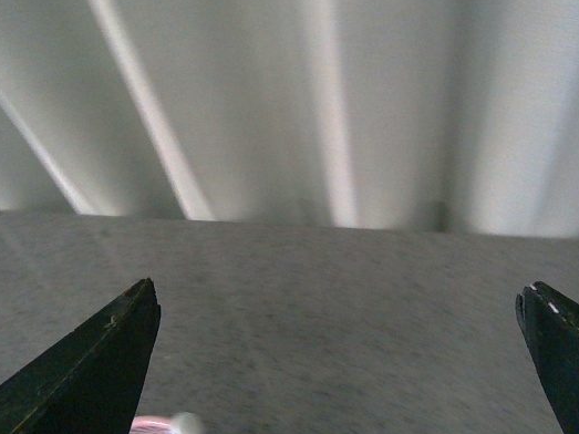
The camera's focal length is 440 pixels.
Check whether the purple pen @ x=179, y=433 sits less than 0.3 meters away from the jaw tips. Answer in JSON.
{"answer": true}

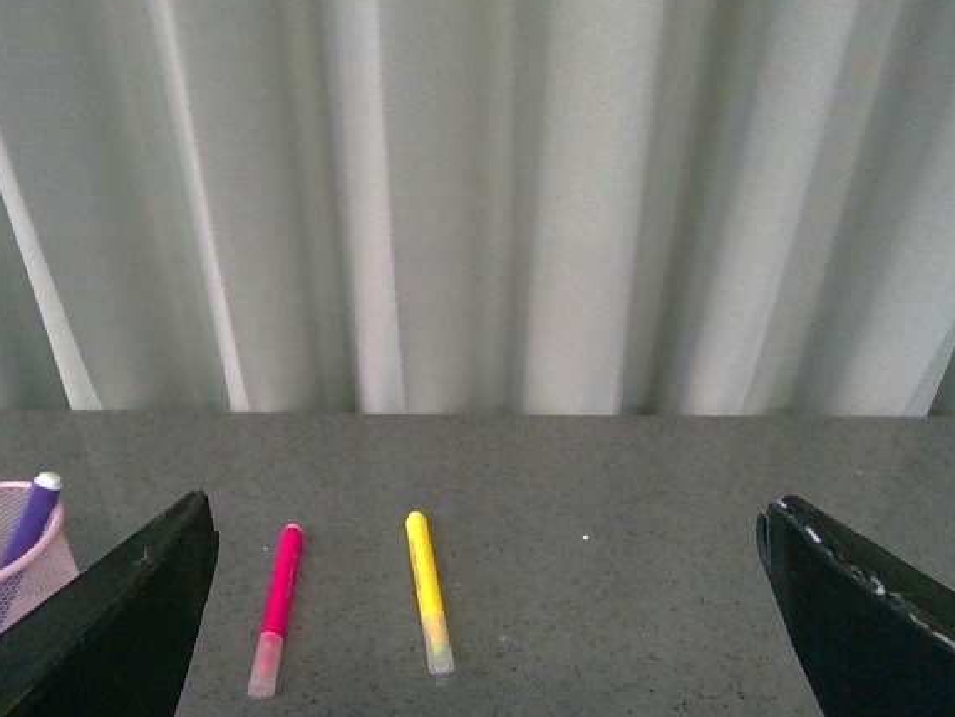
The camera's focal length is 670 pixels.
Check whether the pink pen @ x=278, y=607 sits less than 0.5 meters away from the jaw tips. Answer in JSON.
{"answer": true}

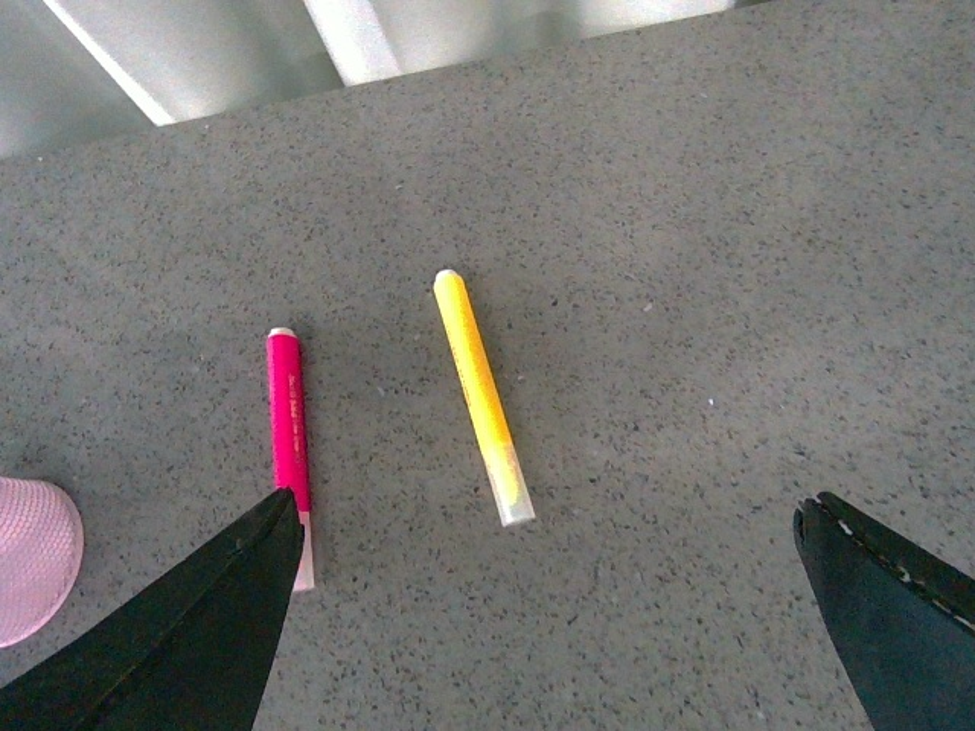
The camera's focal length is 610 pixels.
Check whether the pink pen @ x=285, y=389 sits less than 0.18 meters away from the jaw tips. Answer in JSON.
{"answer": false}

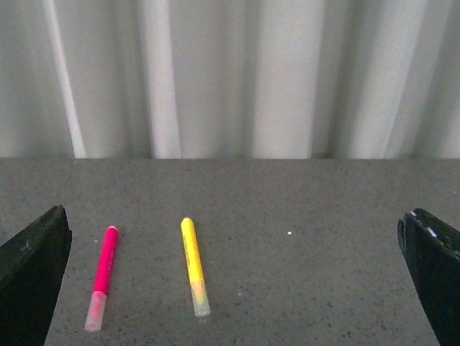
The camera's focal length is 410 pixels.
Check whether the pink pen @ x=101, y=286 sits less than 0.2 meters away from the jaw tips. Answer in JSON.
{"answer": false}

